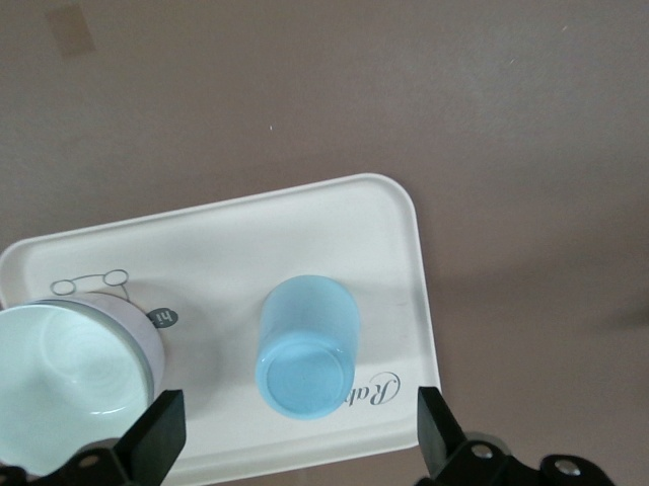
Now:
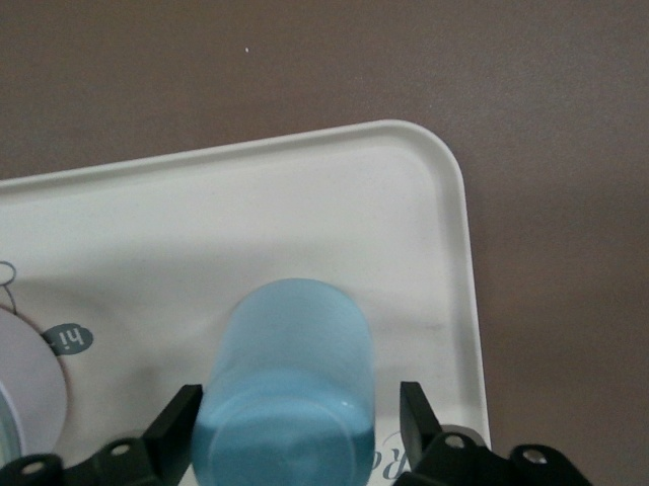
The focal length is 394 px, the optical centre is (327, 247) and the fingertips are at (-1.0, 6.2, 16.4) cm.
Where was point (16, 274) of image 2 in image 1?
[128, 277]
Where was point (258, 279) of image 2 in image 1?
[282, 276]
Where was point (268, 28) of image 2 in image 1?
[284, 112]
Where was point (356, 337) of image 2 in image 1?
[347, 311]
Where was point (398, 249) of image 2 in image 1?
[374, 254]
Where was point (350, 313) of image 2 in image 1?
[343, 296]
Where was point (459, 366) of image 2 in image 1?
[418, 329]
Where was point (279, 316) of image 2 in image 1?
[298, 300]
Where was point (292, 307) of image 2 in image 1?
[306, 294]
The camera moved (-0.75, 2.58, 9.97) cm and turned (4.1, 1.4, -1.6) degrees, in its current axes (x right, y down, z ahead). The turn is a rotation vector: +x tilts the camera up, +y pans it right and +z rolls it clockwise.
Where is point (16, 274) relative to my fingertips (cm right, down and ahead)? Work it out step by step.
In image 1: (128, 277)
Lens distortion: small
Without the rotation = (128, 277) rotated by (-4.1, -1.4, 1.6) degrees = (113, 300)
Disparity in x = 113 - 16 = 97 px
Pixels from centre = 113 - 327 = -214 px
Depth = (focal length × move right - pixels from centre × move ahead) / disparity = (394 × (-0.75) - (-214) × 9.97) / 97 = (-295.5 - (-2133.58)) / 97 = 1838.08 / 97 = 18.9 cm
Right of the camera ≈ -15.1 cm
Down from the camera ≈ 1.3 cm
Offset = (right, down, depth) - fingertips = (-15.1, 1.3, 18.9) - (-1.0, 6.2, 16.4) = (-14.1, -4.9, 2.5) cm
Between the fingers? no
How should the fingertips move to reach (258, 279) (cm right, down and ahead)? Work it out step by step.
In image 1: (282, 276)
Lens distortion: small
Without the rotation = (282, 276) rotated by (-4.1, -1.4, 1.6) degrees = (271, 303)
Disparity in y = 303 - 279 = 24 px
Pixels from centre = 303 - 247 = 56 px
Depth = (focal length × move down - pixels from centre × move ahead) / disparity = (394 × 2.58 - 56 × 9.97) / 24 = (1016.52 - 558.32) / 24 = 458.2 / 24 = 19.1 cm
Right of the camera = (x - centre x) × depth / focal length = (258 - 327) × 19.1 / 394 = -3.3 cm
Down from the camera = (y - centre y) × depth / focal length = (279 - 247) × 19.1 / 394 = 1.6 cm
Offset = (right, down, depth) - fingertips = (-3.3, 1.6, 19.1) - (-1.0, 6.2, 16.4) = (-2.3, -4.6, 2.7) cm
Between the fingers? no
